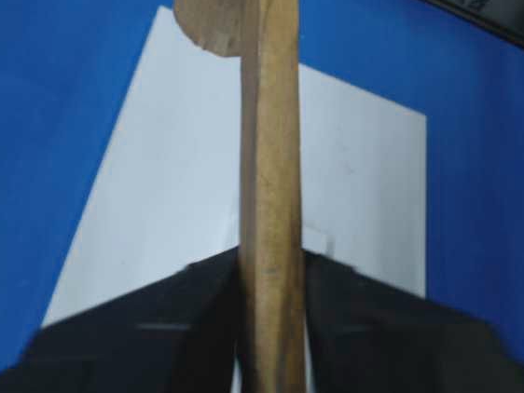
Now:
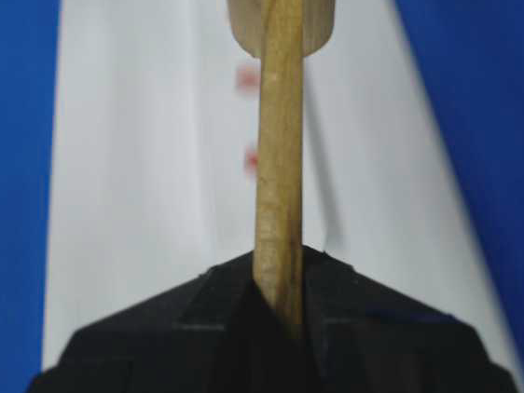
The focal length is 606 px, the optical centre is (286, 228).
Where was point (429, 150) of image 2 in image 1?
out of view
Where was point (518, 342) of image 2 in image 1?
out of view
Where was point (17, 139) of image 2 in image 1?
out of view
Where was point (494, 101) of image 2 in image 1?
out of view
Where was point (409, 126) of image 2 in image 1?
out of view
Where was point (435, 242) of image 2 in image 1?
out of view
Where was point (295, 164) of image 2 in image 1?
moved
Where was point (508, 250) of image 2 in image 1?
out of view
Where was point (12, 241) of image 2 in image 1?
out of view
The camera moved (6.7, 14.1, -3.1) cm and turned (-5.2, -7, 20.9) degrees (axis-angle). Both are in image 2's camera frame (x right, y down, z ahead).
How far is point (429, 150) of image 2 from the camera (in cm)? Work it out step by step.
Match in image 1: out of view, so can't triangulate
Depth ≈ 35.1 cm
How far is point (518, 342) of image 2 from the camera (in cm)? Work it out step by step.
Match in image 1: out of view, so can't triangulate
Depth ≈ 30.3 cm
